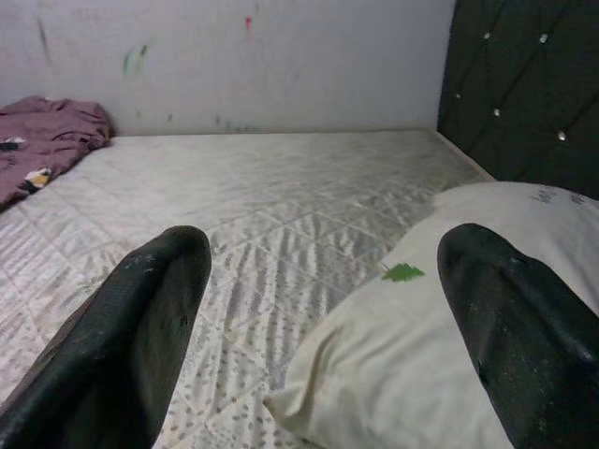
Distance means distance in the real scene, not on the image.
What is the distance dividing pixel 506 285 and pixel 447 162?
1137 mm

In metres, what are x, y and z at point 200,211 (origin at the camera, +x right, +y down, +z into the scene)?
(-0.232, -0.029, 0.889)

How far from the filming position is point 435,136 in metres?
1.337

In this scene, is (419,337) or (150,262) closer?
(150,262)

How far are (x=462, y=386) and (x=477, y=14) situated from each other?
1105mm

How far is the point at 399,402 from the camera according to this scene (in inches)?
13.12

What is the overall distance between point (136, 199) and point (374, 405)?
31.71 inches

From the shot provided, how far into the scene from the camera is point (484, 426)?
11.59 inches

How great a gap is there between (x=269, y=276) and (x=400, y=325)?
332mm

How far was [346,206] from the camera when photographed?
0.897m

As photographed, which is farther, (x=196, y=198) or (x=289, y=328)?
(x=196, y=198)

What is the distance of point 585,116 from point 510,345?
81.2 cm

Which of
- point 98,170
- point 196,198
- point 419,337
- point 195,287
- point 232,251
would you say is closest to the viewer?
point 195,287

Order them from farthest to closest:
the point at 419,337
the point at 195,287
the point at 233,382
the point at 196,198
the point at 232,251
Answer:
1. the point at 196,198
2. the point at 232,251
3. the point at 233,382
4. the point at 419,337
5. the point at 195,287

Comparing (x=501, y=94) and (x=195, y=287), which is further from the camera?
(x=501, y=94)

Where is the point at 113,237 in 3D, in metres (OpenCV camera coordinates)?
(-0.390, 0.027, 0.799)

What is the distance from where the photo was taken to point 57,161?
1.141 meters

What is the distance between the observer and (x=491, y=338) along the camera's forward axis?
0.080 meters

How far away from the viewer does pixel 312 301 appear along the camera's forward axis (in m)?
0.609

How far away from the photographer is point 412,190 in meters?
0.967

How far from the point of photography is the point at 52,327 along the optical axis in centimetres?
56.9

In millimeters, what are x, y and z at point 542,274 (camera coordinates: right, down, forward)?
(46, 10, 73)

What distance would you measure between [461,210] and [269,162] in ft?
2.343
